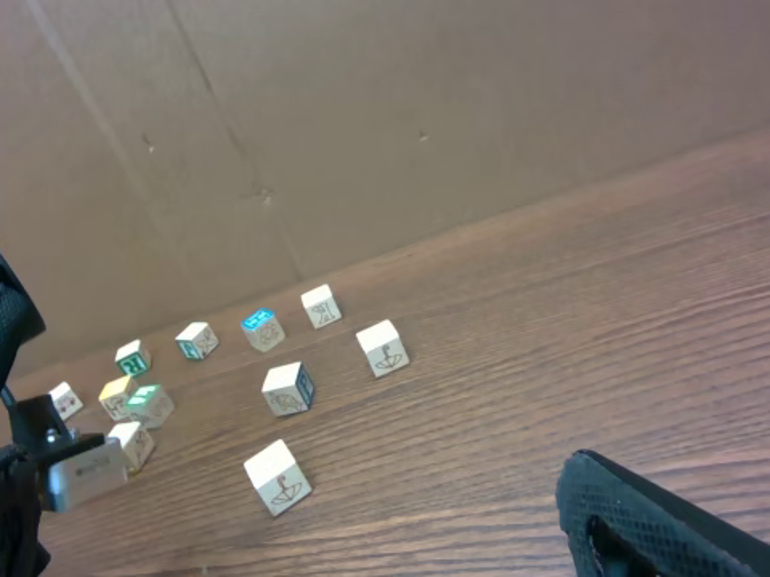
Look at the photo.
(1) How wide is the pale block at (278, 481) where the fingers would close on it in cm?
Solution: 3.0 centimeters
